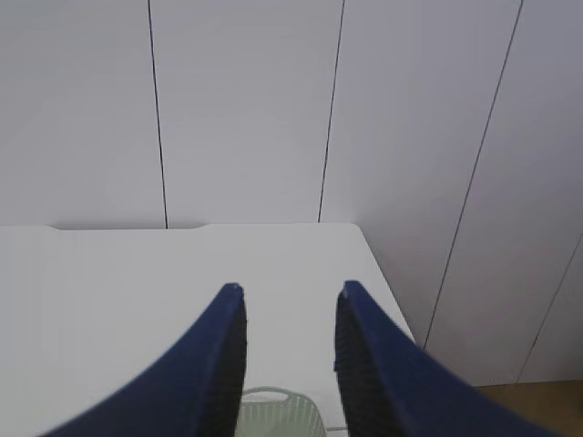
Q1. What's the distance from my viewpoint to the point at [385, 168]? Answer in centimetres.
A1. 111.2 cm

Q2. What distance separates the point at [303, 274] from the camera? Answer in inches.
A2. 39.4 in

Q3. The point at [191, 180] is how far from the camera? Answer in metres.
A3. 1.074 m

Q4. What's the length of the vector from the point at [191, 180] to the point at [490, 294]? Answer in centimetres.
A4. 96.4 cm

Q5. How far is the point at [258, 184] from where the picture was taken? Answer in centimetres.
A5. 109.8 cm

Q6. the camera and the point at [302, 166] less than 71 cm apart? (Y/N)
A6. N

